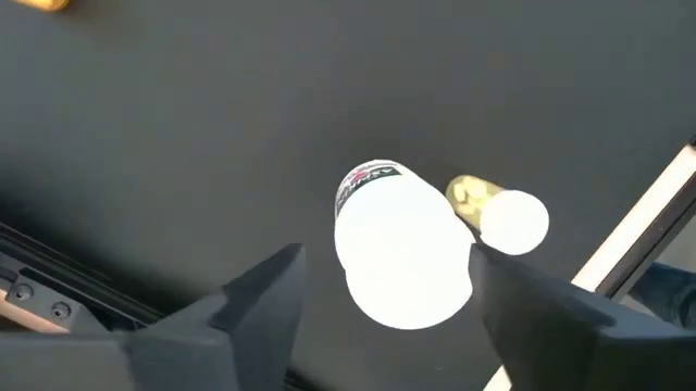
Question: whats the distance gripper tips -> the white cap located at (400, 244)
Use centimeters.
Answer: about 0.8 cm

